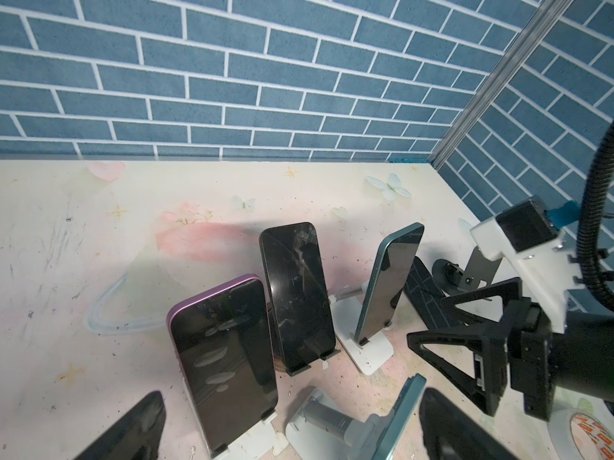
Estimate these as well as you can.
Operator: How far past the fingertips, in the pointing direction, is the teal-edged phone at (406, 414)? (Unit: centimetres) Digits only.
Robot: 4.6
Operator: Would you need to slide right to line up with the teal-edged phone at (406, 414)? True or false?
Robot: True
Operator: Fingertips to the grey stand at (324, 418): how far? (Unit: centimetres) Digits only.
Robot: 20.2
